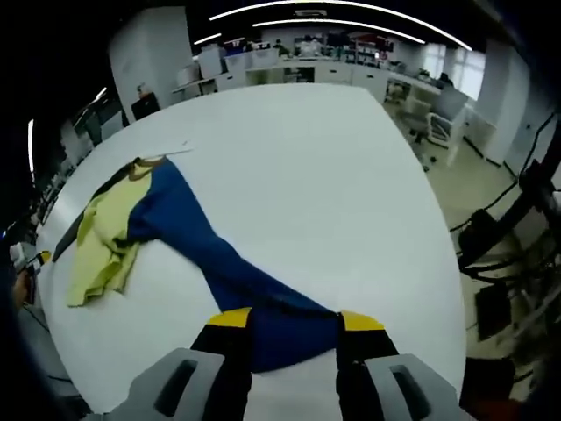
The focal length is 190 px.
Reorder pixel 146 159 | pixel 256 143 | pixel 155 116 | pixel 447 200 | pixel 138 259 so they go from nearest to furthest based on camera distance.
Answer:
pixel 138 259
pixel 256 143
pixel 146 159
pixel 155 116
pixel 447 200

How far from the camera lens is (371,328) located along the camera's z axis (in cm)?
7.9

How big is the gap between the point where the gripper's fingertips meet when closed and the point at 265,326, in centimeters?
4.0

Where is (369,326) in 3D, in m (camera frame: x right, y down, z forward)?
(0.041, 0.053, 0.081)

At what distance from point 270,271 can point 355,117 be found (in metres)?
0.401

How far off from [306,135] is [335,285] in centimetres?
26.9

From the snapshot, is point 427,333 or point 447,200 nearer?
point 427,333

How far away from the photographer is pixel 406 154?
0.881 ft

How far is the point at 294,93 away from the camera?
52.0 centimetres

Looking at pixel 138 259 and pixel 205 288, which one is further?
pixel 138 259

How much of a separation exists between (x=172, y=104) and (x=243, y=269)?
3078mm

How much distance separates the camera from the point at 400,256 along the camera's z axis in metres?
0.162

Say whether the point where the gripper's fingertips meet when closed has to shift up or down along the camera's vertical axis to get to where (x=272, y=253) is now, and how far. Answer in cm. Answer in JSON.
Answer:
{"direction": "up", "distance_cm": 3.0}

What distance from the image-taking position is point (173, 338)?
12.5 centimetres

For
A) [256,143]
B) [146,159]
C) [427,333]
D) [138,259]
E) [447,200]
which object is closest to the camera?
[427,333]

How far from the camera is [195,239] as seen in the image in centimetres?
18.3

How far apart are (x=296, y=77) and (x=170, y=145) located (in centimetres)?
476.9

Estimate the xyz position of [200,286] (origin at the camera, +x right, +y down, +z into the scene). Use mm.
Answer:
(-87, 58, 158)

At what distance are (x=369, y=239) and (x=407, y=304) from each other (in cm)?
7.6

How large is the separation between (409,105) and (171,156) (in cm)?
218.2

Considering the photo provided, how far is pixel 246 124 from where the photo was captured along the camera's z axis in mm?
367

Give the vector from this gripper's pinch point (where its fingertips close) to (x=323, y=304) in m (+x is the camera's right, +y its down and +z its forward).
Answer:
(0.016, 0.010, 0.016)

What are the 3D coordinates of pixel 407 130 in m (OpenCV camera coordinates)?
(1.592, -1.314, 1.931)

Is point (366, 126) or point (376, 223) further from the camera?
point (366, 126)

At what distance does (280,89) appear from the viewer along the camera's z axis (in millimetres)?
585

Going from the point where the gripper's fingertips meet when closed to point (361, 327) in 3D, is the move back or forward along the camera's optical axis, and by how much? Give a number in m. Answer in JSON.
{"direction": "back", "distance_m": 0.046}

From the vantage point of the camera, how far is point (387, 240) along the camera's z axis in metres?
0.174
